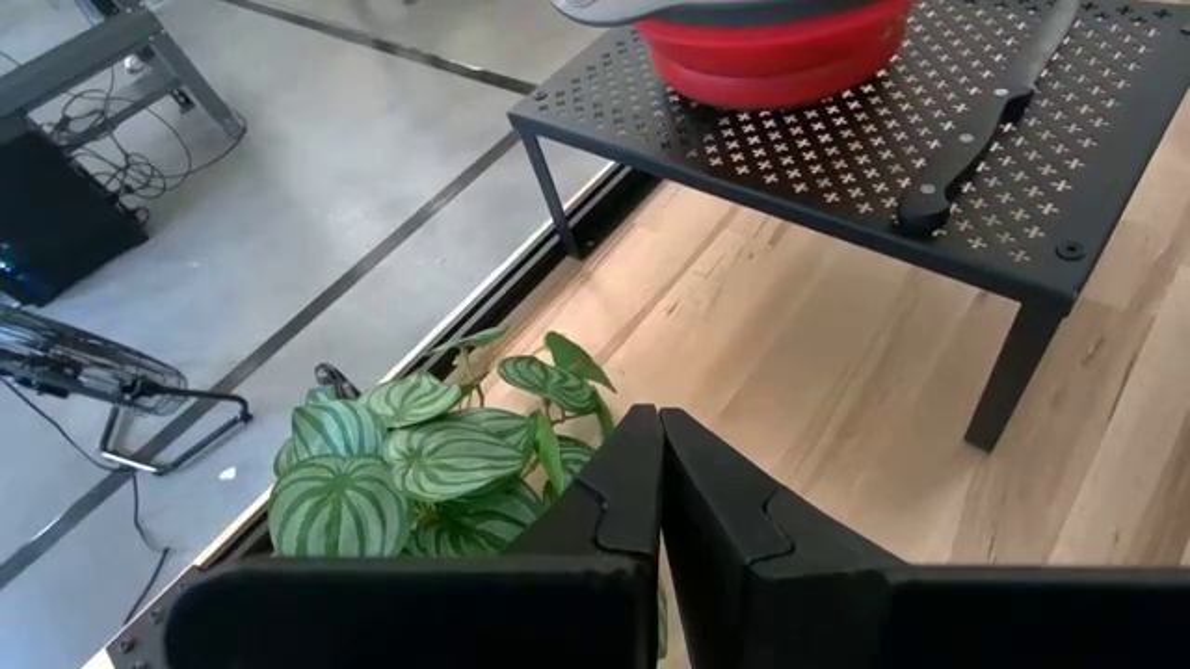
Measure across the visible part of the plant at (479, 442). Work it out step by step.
Real span ≈ 14.3 cm
Edge pixels: (285, 442), (586, 442)
Span in pixels = 586 - 285 = 301 px
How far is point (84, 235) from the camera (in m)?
2.221
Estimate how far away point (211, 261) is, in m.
2.151
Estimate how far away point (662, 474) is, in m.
0.084
